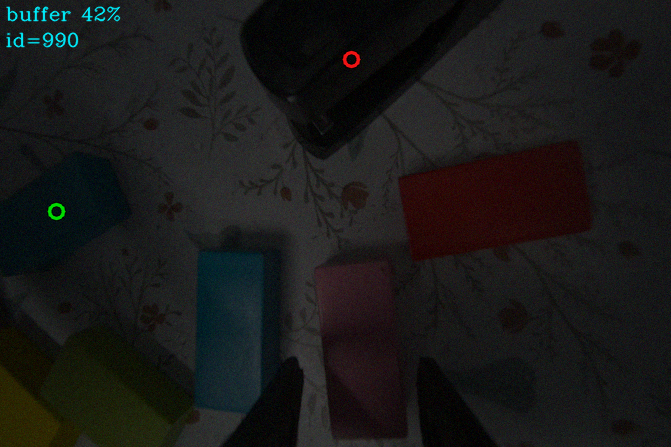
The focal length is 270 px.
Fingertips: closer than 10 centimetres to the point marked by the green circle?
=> no
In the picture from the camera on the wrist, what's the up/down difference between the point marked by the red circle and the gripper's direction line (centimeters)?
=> 9 up
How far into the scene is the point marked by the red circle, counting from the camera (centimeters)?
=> 7
